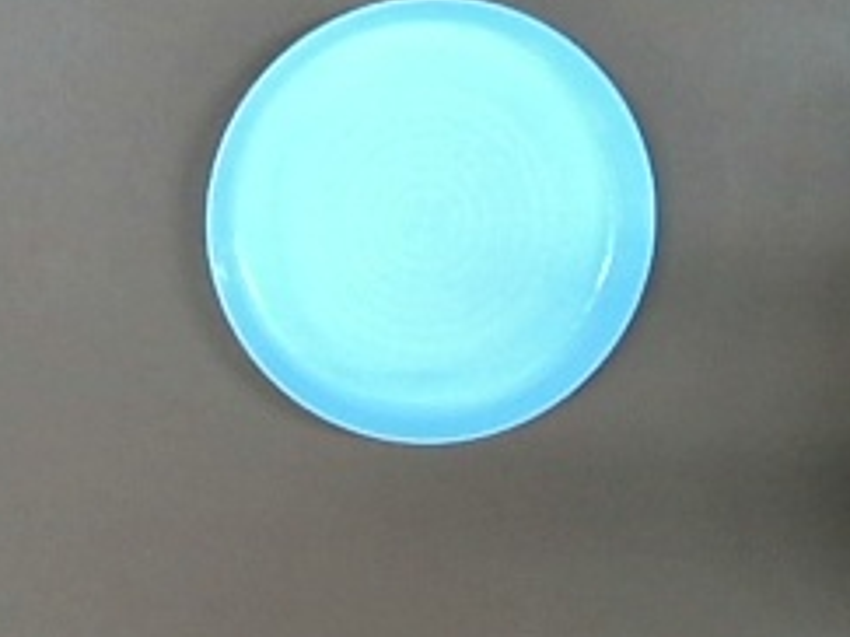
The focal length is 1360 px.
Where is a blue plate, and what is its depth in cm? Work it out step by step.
Pixel: (431, 180)
Endpoints: (208, 220), (655, 220)
Span in pixels = 655 − 208 = 447 px
Real span ≈ 18.6 cm
Distance = focal length × real span / span in pixels = 1360 × 18.6 / 447 = 56.6 cm
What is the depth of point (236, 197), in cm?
57.1
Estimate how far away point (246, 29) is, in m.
0.57
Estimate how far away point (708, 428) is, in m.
0.59
